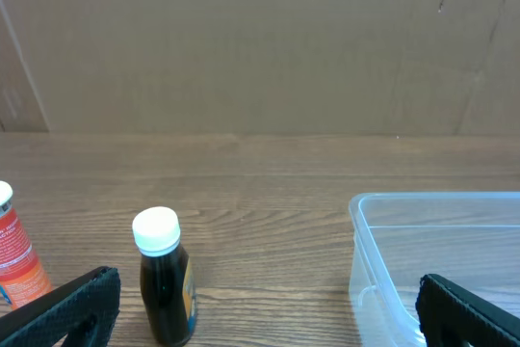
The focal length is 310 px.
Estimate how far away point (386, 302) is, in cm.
18.3
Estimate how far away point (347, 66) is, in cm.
54.6
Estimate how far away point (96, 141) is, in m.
0.58
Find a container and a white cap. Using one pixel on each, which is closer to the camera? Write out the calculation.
Container: at (490, 239), depth ≈ 29.5 cm
White cap: at (156, 229), depth ≈ 20.1 cm
Comparison: 20.1 < 29.5
Closer: white cap
